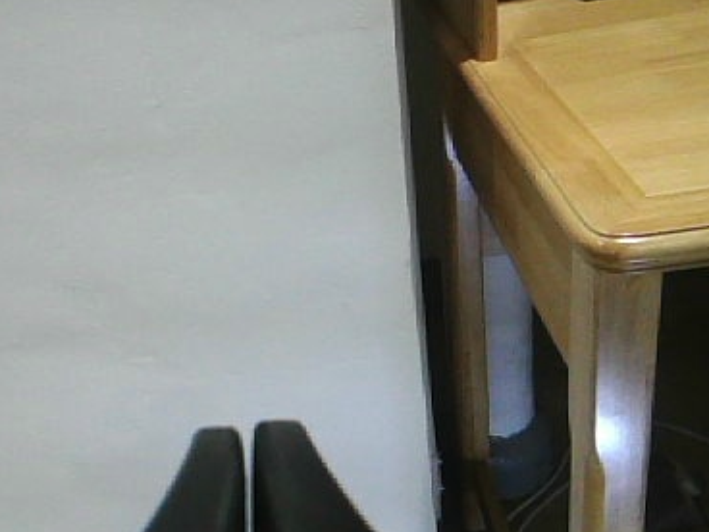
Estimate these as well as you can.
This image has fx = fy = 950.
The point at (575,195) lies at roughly 23 in from the camera.
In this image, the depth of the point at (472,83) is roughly 30 in.
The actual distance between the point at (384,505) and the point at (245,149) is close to 17 in.
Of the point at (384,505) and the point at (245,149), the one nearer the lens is the point at (245,149).
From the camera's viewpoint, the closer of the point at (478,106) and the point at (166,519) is the point at (166,519).
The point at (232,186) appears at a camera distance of 32 in.
